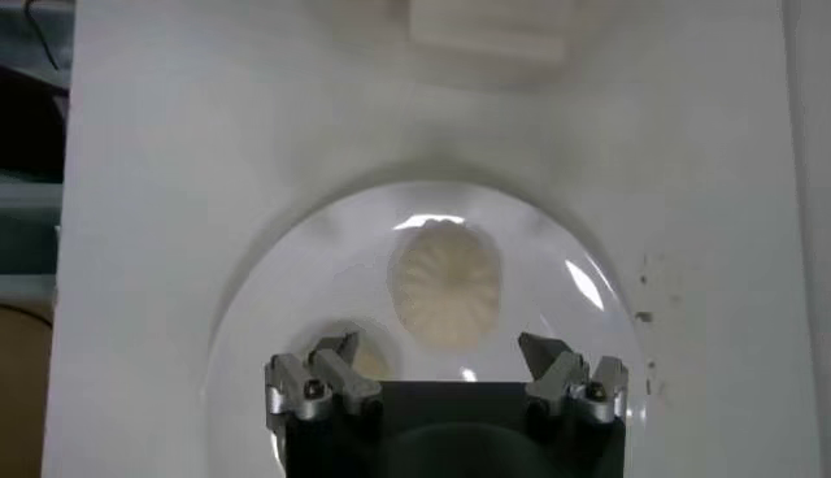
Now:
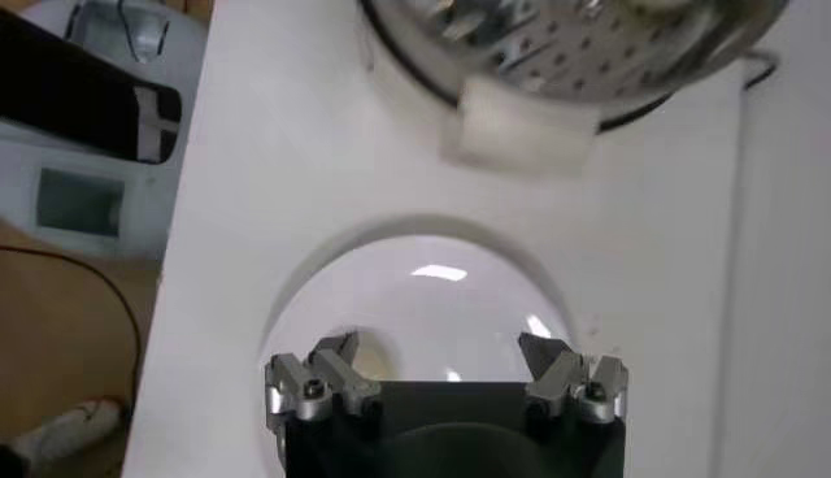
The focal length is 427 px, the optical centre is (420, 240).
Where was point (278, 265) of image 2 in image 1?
[215, 255]
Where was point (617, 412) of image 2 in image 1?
on the gripper
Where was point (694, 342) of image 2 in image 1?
[771, 273]
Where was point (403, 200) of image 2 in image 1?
[370, 146]
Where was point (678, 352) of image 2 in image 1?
[754, 290]
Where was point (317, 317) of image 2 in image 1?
[276, 315]
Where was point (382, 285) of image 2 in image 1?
[358, 259]
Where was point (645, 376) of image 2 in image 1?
[718, 326]
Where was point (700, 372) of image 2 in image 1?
[786, 310]
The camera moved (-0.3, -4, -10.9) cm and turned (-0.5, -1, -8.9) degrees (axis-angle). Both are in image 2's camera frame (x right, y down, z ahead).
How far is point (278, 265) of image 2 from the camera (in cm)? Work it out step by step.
In image 1: (215, 255)
Lens distortion: small
Without the rotation = (215, 255) rotated by (0.5, 1, 8.9) degrees = (224, 220)
Disparity in x = 224 − 278 = -54 px
Pixels from centre = 224 − 420 = -196 px
Depth = (focal length × move right − pixels from centre × move ahead) ÷ disparity = (427 × (-0.3) − (-196) × (-10.9)) ÷ (-54) = (-128.1 − 2136.4) ÷ (-54) = -2264.5 ÷ (-54) = 41.9 cm
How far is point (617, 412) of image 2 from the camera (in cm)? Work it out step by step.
In image 1: it moves with the camera, so can't triangulate
Depth ≈ 15.0 cm
